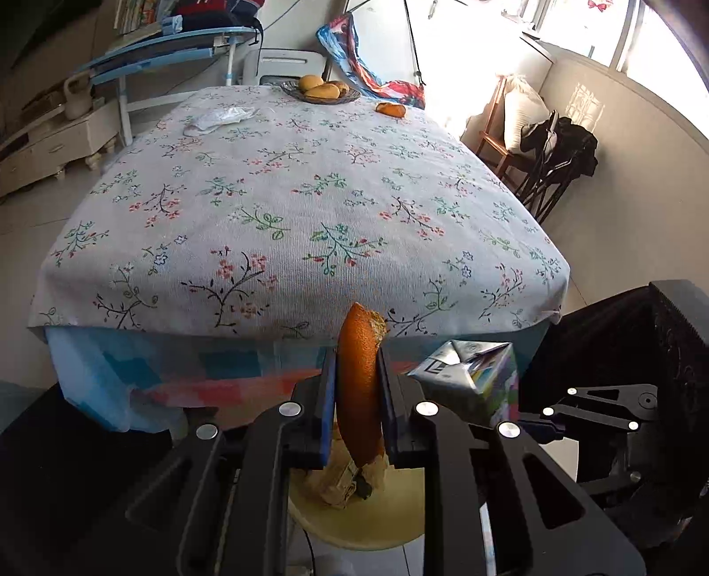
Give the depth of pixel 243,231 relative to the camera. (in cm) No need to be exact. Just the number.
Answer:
16
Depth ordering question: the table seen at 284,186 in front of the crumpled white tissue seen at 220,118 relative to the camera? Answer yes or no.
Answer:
Yes
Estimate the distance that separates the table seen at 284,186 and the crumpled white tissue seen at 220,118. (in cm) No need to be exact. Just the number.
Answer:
16
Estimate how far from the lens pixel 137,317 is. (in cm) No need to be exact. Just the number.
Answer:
14
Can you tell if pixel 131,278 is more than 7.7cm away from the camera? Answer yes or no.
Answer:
Yes
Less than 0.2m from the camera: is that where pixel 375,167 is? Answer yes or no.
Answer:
No
